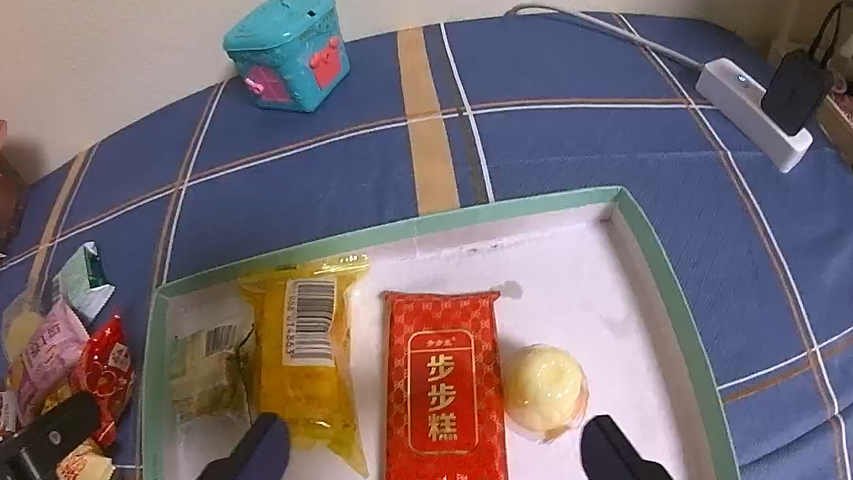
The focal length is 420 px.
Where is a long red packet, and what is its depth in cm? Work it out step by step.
Pixel: (444, 379)
Endpoints: (387, 407), (503, 406)
Size in the image = sqrt((503 - 387)**2 + (407 - 406)**2) = 116 px
Physical size ~ 5.4 cm
Depth = focal length * physical size / size in the image = 420 * 5.4 / 116 = 19.6 cm
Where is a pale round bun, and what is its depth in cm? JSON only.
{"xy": [545, 388], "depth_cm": 16.3}
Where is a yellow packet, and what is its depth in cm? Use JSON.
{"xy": [301, 379], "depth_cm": 16.7}
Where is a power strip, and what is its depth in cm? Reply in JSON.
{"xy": [729, 90], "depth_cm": 24.8}
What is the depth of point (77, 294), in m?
0.23
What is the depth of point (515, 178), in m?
0.25
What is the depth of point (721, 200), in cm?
23.1
